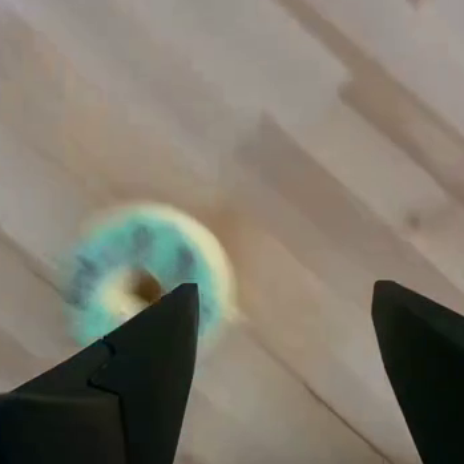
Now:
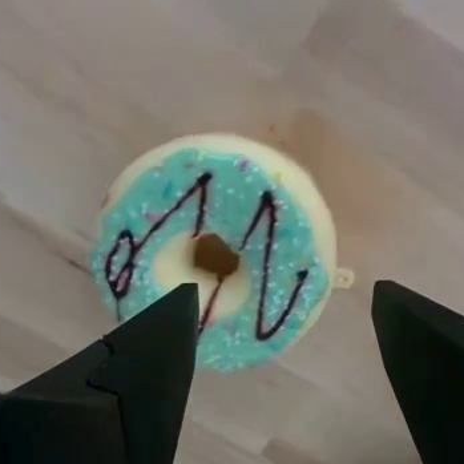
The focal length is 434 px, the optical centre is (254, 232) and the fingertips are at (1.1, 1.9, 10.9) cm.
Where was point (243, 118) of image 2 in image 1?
[184, 196]
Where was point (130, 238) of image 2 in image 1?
[89, 266]
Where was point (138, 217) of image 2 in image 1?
[97, 252]
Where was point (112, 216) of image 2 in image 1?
[77, 248]
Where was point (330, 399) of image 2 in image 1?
[227, 418]
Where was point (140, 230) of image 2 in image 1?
[97, 261]
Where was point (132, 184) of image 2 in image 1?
[95, 228]
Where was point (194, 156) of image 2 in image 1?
[142, 216]
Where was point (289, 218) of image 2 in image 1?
[200, 267]
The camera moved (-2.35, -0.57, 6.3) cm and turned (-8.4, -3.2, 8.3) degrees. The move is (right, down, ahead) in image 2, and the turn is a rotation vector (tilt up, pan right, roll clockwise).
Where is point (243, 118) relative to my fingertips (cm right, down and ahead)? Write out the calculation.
Same point in image 1: (184, 196)
Lens distortion: small
Corrected for the turn = (184, 196) rotated by (8.4, 3.2, -8.3) degrees = (198, 140)
Shift in x = 198 - 243 = -45 px
Pixels from centre = 198 - 254 = -56 px
Depth = (focal length × move right - pixels from centre × move ahead) / shift = (434 × (-2.35) - (-56) × 6.3) / (-45) = (-1019.9 - (-352.8)) / (-45) = -667.1 / (-45) = 14.8 cm
Right of the camera = (x - centre x) × depth / focal length = (243 - 254) × 14.8 / 434 = -0.4 cm
Down from the camera = (y - centre y) × depth / focal length = (118 - 232) × 14.8 / 434 = -3.9 cm
Offset = (right, down, depth) - fingertips = (-0.4, -3.9, 14.8) - (1.1, 1.9, 10.9) = (-1.5, -5.8, 3.9) cm
Between the fingers? no
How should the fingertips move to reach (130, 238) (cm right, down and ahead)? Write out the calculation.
Same point in image 1: (89, 266)
Lens distortion: small
Corrected for the turn = (89, 266) rotated by (8.4, 3.2, -8.3) degrees = (119, 224)
Shift in y = 224 - 238 = -14 px
Pixels from centre = 224 - 232 = -8 px
Depth = (focal length × move down - pixels from centre × move ahead) / shift = (434 × (-0.57) - (-8) × 6.3) / (-14) = (-247.38 - (-50.4)) / (-14) = -196.98 / (-14) = 14.1 cm
Right of the camera = (x - centre x) × depth / focal length = (130 - 254) × 14.1 / 434 = -4.0 cm
Down from the camera = (y - centre y) × depth / focal length = (238 - 232) × 14.1 / 434 = 0.2 cm
Offset = (right, down, depth) - fingertips = (-4.0, 0.2, 14.1) - (1.1, 1.9, 10.9) = (-5.1, -1.7, 3.2) cm
Between the fingers? no
